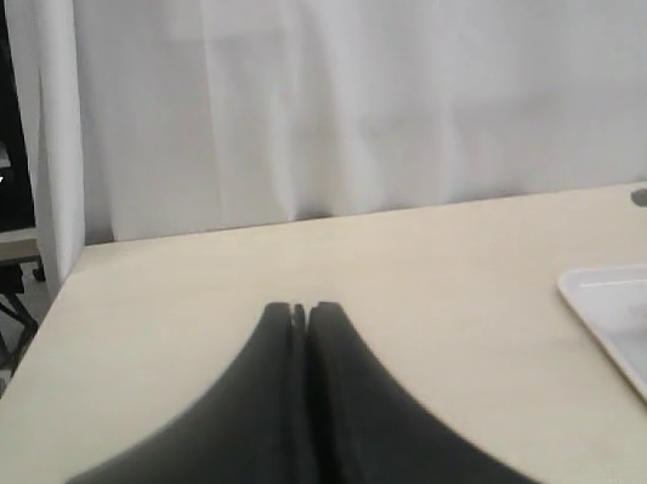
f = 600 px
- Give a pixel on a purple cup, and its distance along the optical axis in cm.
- I don't see any purple cup in this image.
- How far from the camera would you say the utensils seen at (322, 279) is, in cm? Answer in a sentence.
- I can't spot any utensils.
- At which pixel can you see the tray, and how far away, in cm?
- (630, 328), 47.8 cm
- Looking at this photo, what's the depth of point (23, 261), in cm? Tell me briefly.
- 73.8 cm, roughly.
